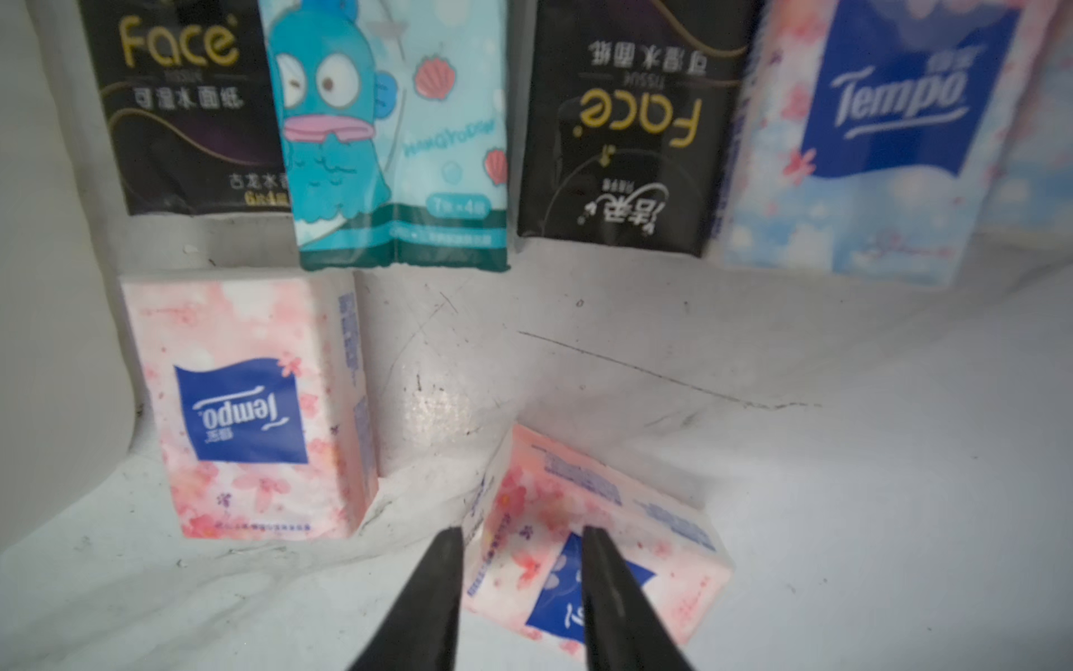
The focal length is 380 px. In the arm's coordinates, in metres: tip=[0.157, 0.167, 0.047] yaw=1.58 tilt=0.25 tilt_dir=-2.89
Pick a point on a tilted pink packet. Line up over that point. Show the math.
Tilted pink packet: at (639, 523)
Going straight down, the gripper lands at: (526, 532)
Error right in the image ≈ 0.030 m
Error up in the image ≈ 0.003 m
Image right, in the arm's axes = (cos(yaw), sin(yaw)) = (cos(1.58), sin(1.58)) = (-0.009, 1.000)
Image up, in the arm's axes = (-sin(yaw), cos(yaw)) = (-1.000, -0.009)
Move = error right × image right + error up × image up = 0.030 × (-0.009, 1.000) + 0.003 × (-1.000, -0.009) = (-0.003, 0.030) m
Target = tip + move = (0.157, 0.167) + (-0.003, 0.030) = (0.154, 0.197) m
Length of the move = √((-0.003)² + 0.030²) = 0.030 m
Lined up already (within 0.02 m)? 0.030 ≥ 0.02, so no
